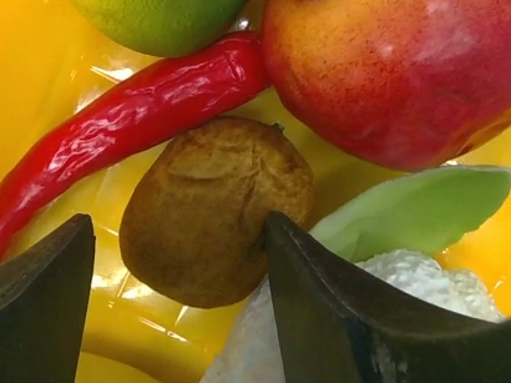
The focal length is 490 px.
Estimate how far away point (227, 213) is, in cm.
14.6
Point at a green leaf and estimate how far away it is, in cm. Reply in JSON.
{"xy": [423, 211], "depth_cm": 14.7}
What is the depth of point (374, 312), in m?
0.075
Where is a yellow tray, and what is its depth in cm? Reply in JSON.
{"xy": [18, 59], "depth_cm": 14.8}
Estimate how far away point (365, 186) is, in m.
0.183
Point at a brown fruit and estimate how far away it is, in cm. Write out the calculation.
Position in the image: (198, 208)
Opposite edges: (155, 290), (278, 129)
Size in pixels = sqrt((278 - 155)^2 + (290 - 129)^2) = 203 px
Physical size ≈ 6.6 cm
Distance from the camera = focal length * physical size / size in pixels = 490 * 6.6 / 203 = 15.9 cm
